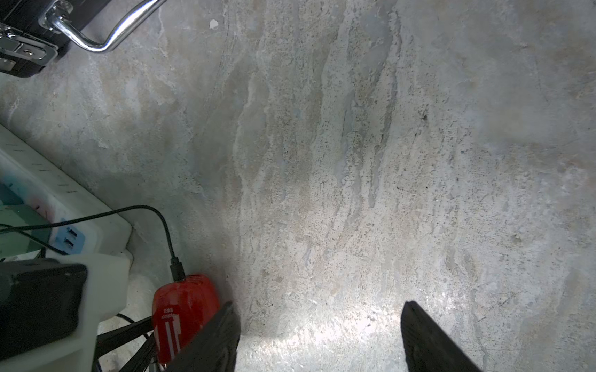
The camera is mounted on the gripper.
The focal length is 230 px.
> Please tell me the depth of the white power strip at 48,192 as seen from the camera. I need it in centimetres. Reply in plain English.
The white power strip at 48,192 sits about 24.0 cm away.
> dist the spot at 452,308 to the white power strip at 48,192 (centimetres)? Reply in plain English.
Roughly 36.2 cm.
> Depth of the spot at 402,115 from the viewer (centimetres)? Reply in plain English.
Estimated at 16.8 cm.
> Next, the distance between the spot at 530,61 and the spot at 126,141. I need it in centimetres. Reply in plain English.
Best guess: 34.2 cm.
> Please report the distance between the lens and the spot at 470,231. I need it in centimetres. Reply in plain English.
Close to 15.7 cm.
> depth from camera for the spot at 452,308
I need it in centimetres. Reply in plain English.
Around 16.2 cm.
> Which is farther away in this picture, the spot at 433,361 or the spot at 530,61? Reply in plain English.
The spot at 530,61 is more distant.
